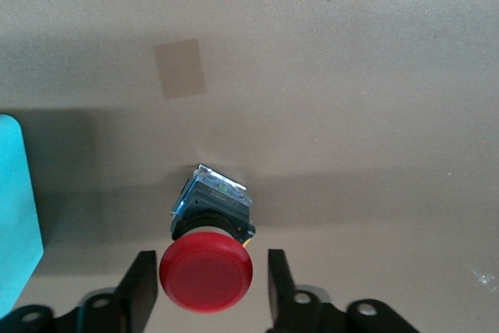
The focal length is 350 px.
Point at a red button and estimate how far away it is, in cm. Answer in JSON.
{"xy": [206, 267], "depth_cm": 13.7}
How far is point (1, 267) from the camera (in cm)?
17.1
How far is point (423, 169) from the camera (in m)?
0.213
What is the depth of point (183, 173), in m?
0.209
